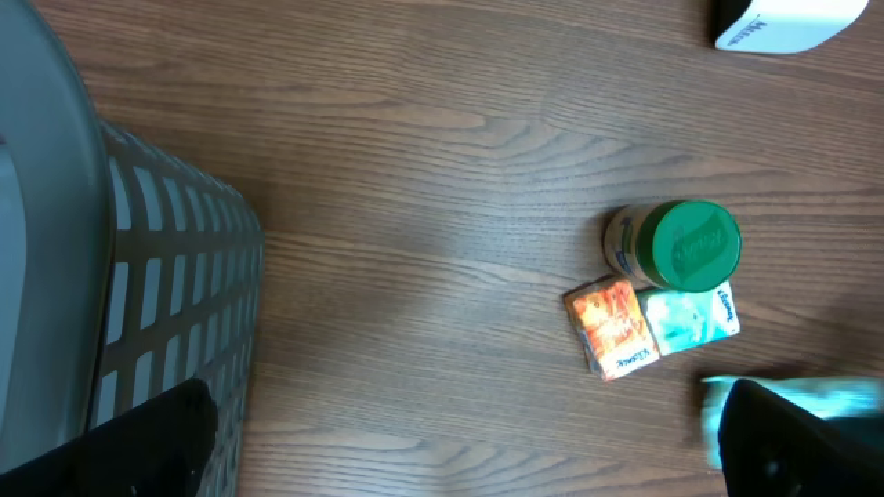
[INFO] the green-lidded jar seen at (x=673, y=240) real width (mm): 59
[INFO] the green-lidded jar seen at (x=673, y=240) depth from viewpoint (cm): 30.8
